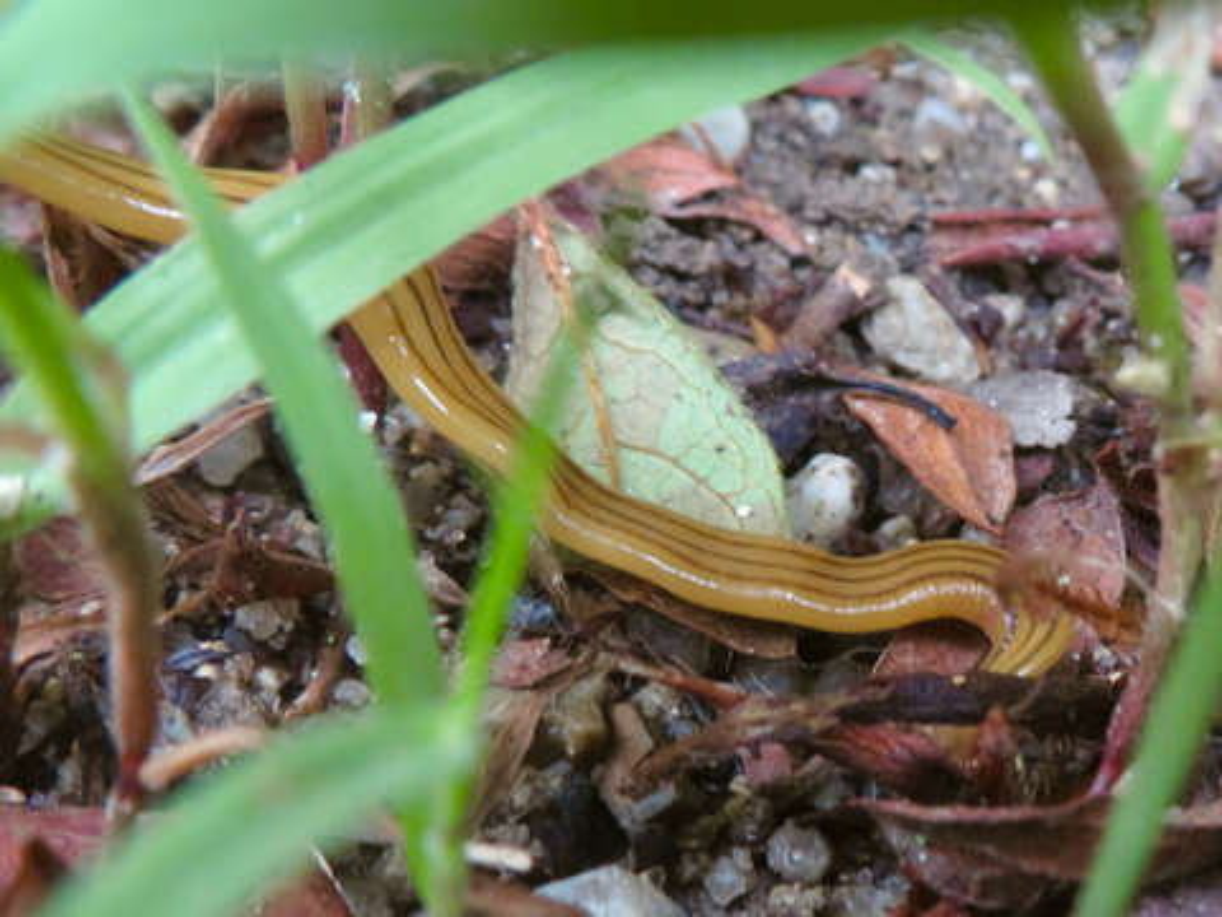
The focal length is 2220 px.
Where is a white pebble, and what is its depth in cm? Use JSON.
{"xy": [826, 497], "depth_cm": 21.1}
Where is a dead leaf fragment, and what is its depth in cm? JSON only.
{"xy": [706, 620], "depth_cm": 20.1}
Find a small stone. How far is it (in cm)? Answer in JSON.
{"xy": [920, 334], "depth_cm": 23.2}
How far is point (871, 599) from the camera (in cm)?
20.0
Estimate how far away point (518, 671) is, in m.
0.192
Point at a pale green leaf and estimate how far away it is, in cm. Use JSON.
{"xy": [645, 396], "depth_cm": 21.0}
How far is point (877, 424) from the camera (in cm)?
21.7
